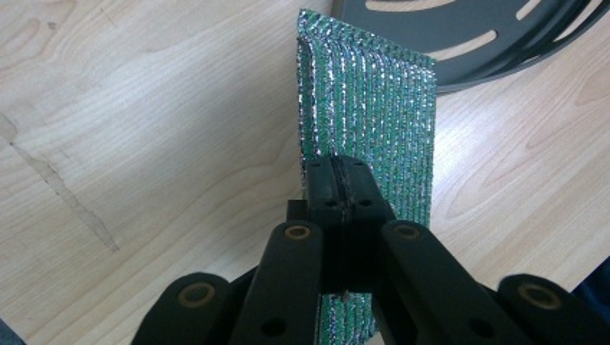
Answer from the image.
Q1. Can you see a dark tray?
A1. Yep.

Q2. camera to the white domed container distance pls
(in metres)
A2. I don't see the white domed container anywhere in the frame.

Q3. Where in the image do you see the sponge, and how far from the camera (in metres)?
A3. [367, 121], 0.152 m

